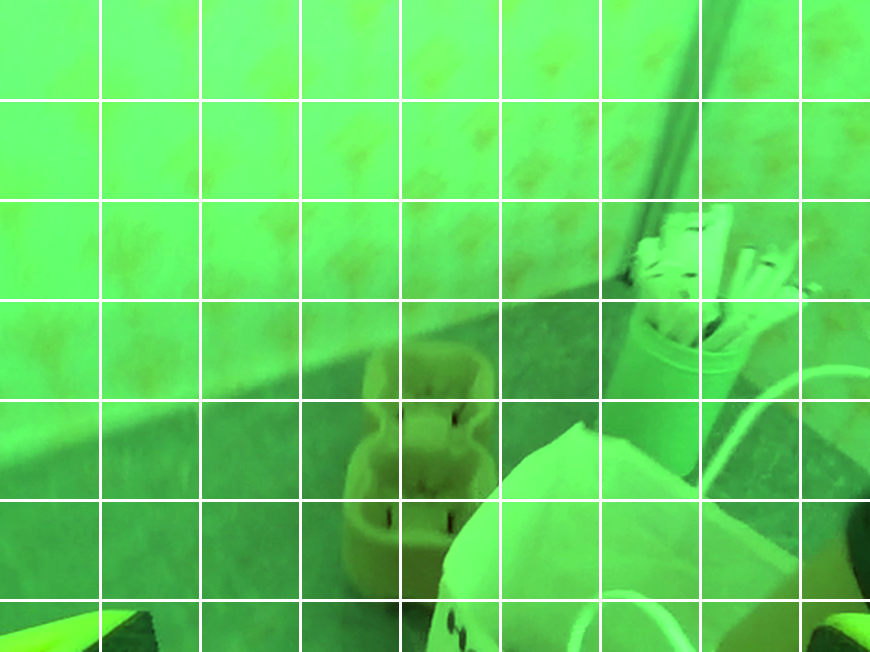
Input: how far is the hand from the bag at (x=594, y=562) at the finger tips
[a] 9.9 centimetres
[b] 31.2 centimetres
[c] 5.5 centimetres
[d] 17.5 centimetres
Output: b
